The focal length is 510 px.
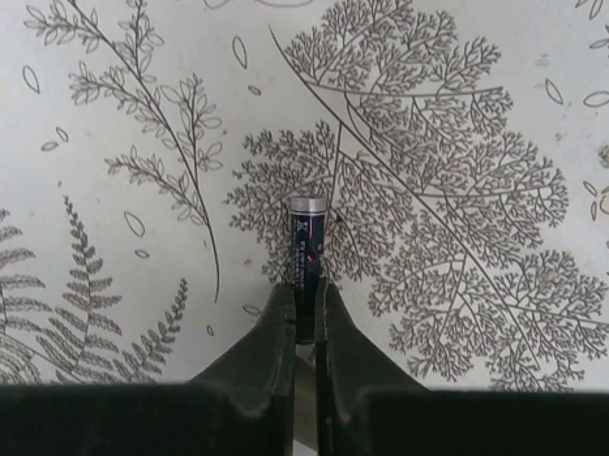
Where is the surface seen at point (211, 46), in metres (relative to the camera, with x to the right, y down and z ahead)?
(-0.026, -0.051, 0.145)

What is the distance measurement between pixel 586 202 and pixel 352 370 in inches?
3.83

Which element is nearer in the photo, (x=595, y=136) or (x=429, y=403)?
(x=429, y=403)

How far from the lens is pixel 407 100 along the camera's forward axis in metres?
0.143

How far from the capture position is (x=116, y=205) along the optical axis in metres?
0.154

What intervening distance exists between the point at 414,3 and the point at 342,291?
0.273 feet

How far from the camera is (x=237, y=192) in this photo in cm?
15.0

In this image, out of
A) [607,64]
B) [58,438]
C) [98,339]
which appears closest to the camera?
[58,438]

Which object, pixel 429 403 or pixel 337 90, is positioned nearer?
pixel 429 403

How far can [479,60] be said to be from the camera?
0.140 m

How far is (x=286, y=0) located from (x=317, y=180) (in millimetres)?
50

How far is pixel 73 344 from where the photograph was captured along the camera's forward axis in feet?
0.529

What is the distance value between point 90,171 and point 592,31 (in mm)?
147

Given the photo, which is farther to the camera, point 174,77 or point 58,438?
point 174,77

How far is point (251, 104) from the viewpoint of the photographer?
0.146 m

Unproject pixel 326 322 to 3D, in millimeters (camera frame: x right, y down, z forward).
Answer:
(5, 20, 111)

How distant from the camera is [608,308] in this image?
14.6cm

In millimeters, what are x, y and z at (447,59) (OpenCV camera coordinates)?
(39, -46, 140)

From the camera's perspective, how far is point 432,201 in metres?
0.146

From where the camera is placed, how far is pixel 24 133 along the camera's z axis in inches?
6.01

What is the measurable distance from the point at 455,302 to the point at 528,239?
2.8 cm

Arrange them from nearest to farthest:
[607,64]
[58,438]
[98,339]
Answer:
[58,438] < [607,64] < [98,339]

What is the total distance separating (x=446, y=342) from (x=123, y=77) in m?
0.122
